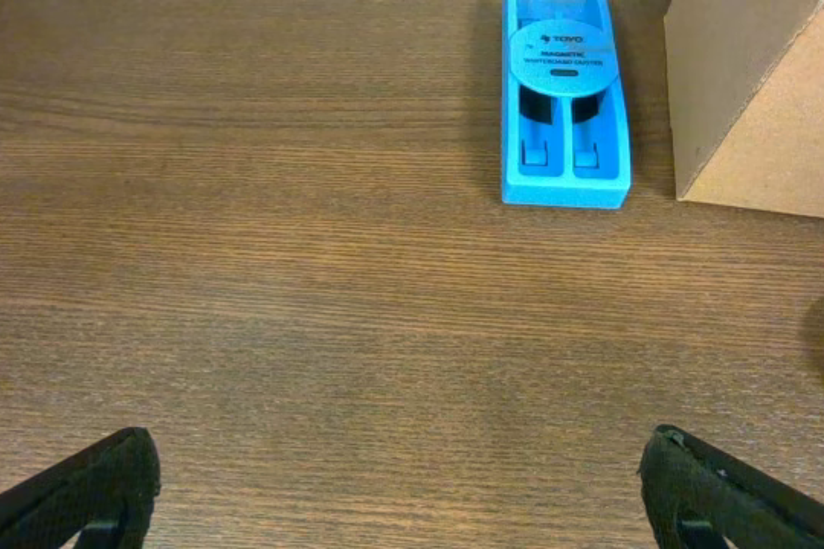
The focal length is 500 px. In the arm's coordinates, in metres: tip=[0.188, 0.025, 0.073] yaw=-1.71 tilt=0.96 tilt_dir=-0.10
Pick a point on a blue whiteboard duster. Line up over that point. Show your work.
Blue whiteboard duster: pixel (565, 116)
Where the gripper would land: (417, 493)
Offset right in the picture ~ 0.068 m
Offset up in the picture ~ 0.154 m
Picture right, in the arm's axes = (cos(yaw), sin(yaw)) = (cos(-1.71), sin(-1.71)) = (-0.139, -0.990)
Picture up, in the arm's axes = (-sin(yaw), cos(yaw)) = (0.990, -0.139)
Move = offset right * picture right + offset up * picture up = 0.068 * (-0.139, -0.990) + 0.154 * (0.990, -0.139) = (0.143, -0.089) m
Target = tip + move = (0.188, 0.025) + (0.143, -0.089) = (0.331, -0.064) m
Length of the move = sqrt(0.143**2 + (-0.089)**2) = 0.168 m
Already lined up (within 0.02 m)? 0.168 >= 0.02, so no
